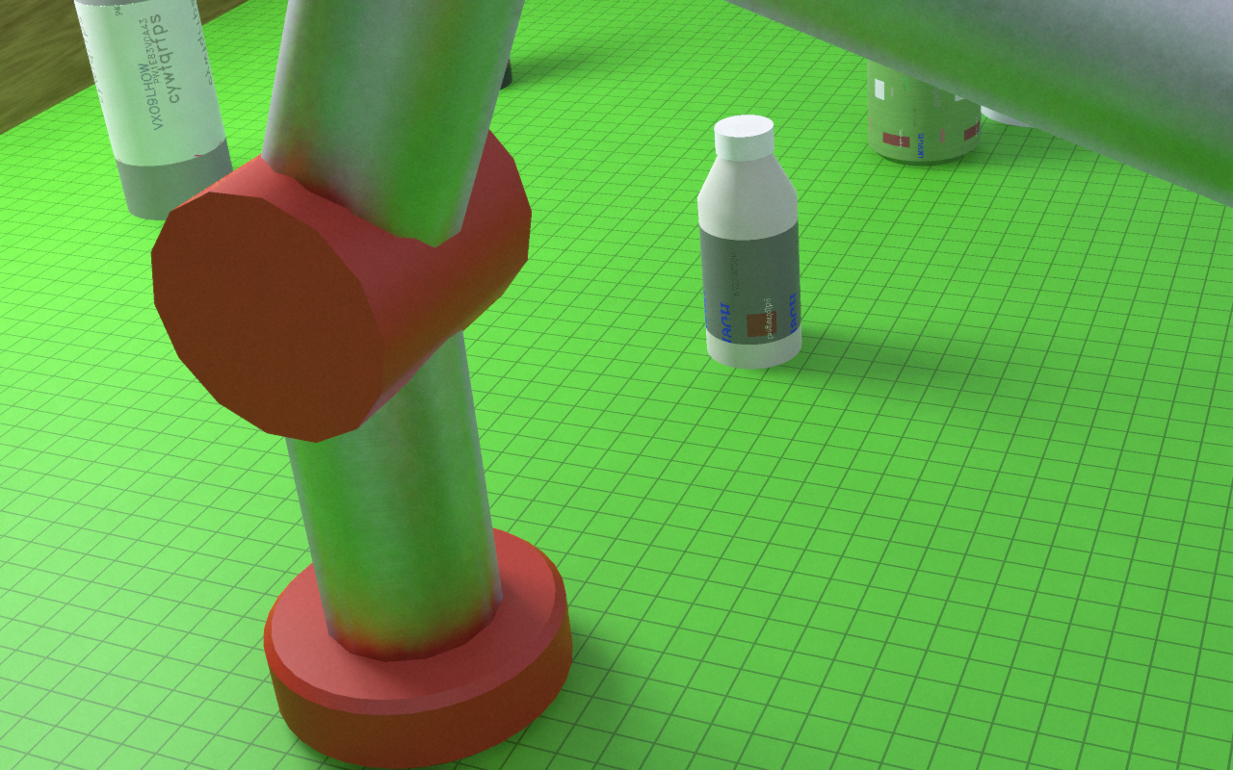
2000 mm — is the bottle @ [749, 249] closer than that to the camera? yes
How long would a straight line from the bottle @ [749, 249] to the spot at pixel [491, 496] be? around 184 mm
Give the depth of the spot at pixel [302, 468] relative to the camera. around 598 mm
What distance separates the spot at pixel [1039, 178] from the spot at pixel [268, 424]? around 639 mm
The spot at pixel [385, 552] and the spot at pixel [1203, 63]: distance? around 353 mm
